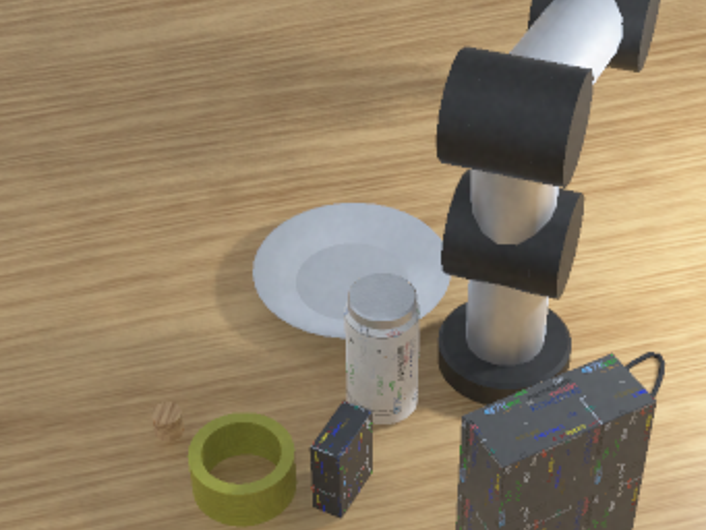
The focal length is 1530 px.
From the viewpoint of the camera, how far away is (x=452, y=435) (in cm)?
150.8

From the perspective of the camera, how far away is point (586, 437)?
1.240 meters

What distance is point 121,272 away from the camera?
5.538 ft

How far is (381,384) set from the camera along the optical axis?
57.94 inches

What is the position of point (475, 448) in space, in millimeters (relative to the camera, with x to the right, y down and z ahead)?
(99, 148, 1245)

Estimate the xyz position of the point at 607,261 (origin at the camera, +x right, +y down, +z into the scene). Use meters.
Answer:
(0.276, -0.003, 1.687)

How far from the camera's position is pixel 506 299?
1.467 meters

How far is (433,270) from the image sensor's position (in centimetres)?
165.9

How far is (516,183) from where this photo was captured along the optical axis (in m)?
1.343

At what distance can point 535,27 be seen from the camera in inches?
55.94

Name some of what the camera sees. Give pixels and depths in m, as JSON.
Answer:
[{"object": "plate", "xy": [340, 253], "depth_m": 1.698}, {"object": "box", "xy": [549, 483], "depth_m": 1.256}]

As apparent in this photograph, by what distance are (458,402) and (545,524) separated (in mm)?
265
